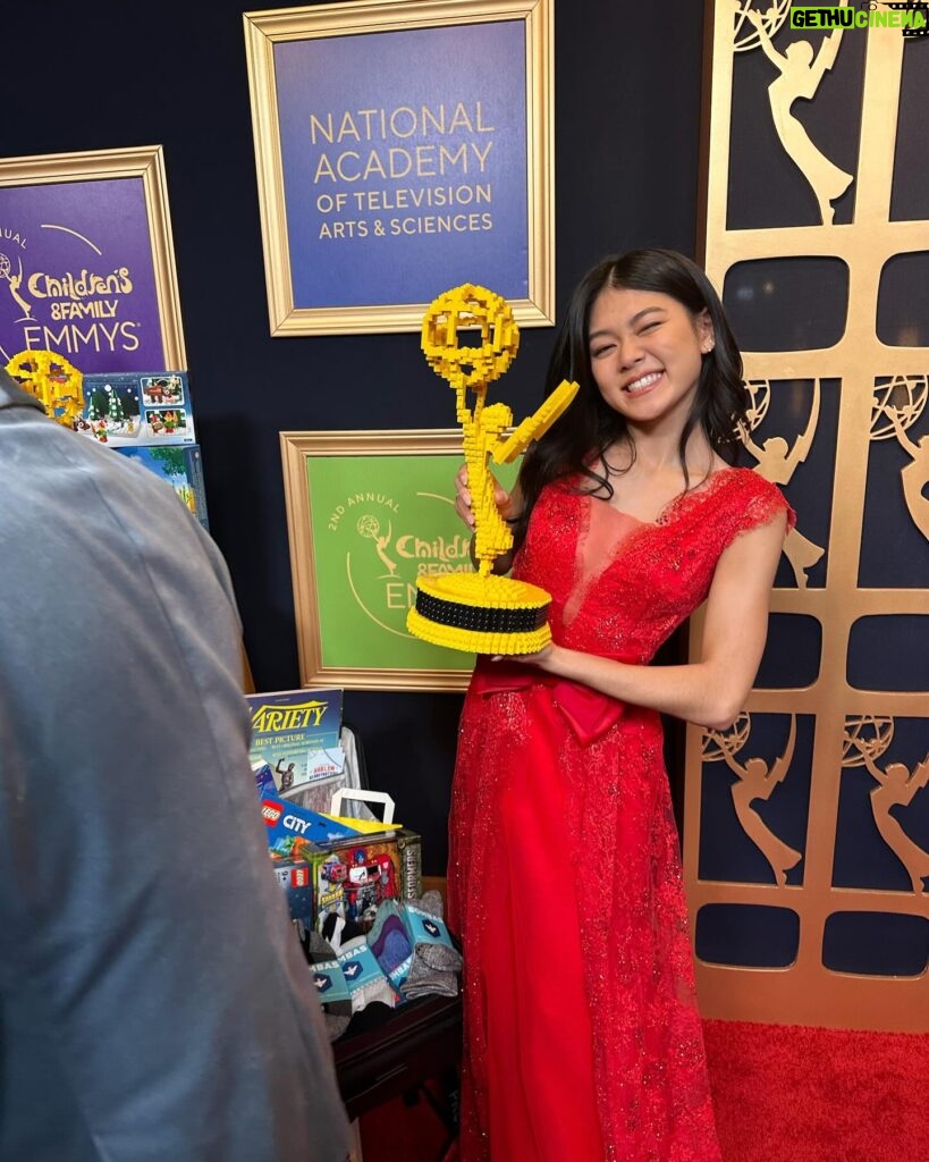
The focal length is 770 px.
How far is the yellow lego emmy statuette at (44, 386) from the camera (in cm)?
145.5
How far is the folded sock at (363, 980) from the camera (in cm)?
122.8
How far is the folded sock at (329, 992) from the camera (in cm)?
119.3
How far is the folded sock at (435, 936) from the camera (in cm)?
130.2
